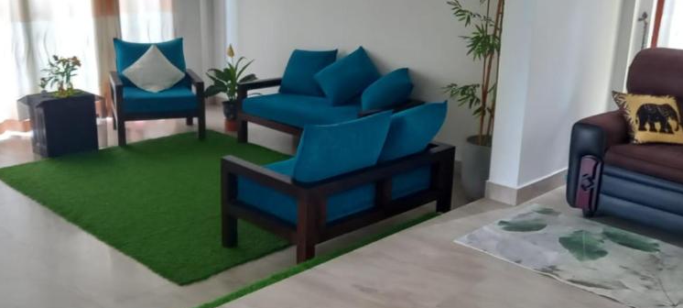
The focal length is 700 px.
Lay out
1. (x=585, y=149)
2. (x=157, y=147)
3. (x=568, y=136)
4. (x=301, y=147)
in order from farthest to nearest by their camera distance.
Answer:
(x=157, y=147), (x=568, y=136), (x=585, y=149), (x=301, y=147)

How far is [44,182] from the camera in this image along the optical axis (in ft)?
16.1

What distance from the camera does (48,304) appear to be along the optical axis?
3240 millimetres

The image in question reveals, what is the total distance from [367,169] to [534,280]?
101 centimetres

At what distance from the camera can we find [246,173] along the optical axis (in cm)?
369

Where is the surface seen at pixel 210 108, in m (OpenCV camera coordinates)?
(-1.41, -0.49, 7.51)

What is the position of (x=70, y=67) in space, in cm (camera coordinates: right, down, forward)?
(-223, -71, 573)

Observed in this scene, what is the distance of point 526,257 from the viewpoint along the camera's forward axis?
12.0ft

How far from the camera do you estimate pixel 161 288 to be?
3414 millimetres

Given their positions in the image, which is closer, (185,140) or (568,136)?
(568,136)

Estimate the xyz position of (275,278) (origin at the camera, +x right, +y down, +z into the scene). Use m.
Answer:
(-0.32, 0.60, 3.42)

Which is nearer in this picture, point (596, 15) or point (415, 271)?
point (415, 271)

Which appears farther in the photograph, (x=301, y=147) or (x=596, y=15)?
(x=596, y=15)

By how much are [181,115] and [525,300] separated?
3.79 meters

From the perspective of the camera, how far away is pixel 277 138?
6.32m

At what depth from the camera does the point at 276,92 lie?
22.5 ft

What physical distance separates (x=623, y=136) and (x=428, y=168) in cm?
118

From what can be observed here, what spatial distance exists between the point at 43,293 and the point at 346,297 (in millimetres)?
1457

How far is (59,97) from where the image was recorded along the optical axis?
18.2 feet

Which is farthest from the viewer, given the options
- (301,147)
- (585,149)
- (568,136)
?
(568,136)

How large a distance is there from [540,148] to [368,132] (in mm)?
1545

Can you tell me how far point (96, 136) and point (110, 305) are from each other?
283 cm

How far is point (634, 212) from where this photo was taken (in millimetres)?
3986
